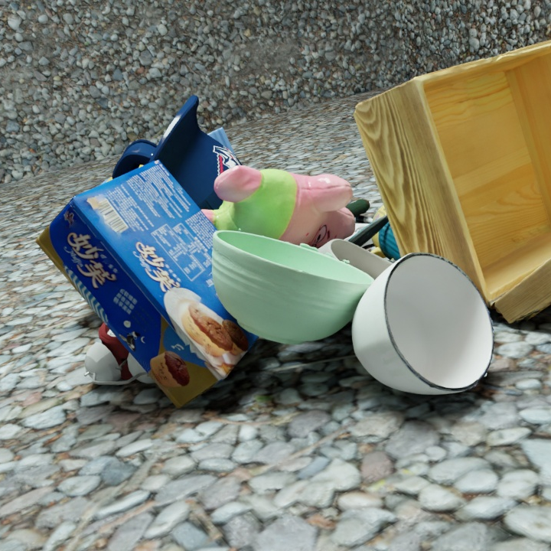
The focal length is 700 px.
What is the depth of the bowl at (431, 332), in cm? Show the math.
Opposite edges: (351, 327), (492, 327)
Real size: about 11.5 cm
Apparent size = 492 - 351 = 141 px
Distance = focal length * real size / apparent size = 700 * 11.5 / 141 = 57.1 cm
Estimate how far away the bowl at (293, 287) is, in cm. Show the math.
Opposite edges: (213, 242), (373, 279)
Real size: about 15.0 cm
Apparent size = sqrt((373 - 213)^2 + (279 - 242)^2) = 164 px
Distance = focal length * real size / apparent size = 700 * 15.0 / 164 = 64.0 cm
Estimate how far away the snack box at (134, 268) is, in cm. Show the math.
Opposite edges: (76, 194), (227, 375)
Real size: about 22.7 cm
Apparent size = sqrt((227 - 76)^2 + (375 - 194)^2) = 236 px
Distance = focal length * real size / apparent size = 700 * 22.7 / 236 = 67.3 cm
